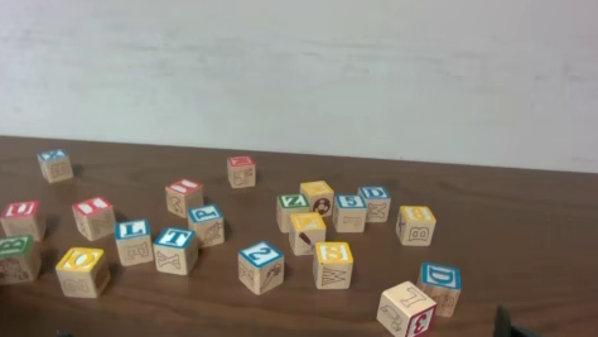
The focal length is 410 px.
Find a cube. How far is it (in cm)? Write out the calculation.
Pixel: (82, 266)
Edges: (83, 248), (83, 297)
Apparent size = 297 − 248 = 49 px
Real size ≈ 4.1 cm
Distance = focal length × real size / apparent size = 410 × 4.1 / 49 = 34.3 cm
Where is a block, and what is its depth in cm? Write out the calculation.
Pixel: (405, 314)
Edges: (385, 290), (426, 331)
Apparent size = √((426 − 385)² + (331 − 290)²) = 58 px
Real size ≈ 4.5 cm
Distance = focal length × real size / apparent size = 410 × 4.5 / 58 = 31.8 cm
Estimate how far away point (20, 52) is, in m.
0.567
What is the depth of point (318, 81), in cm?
55.7
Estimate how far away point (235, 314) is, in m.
0.329
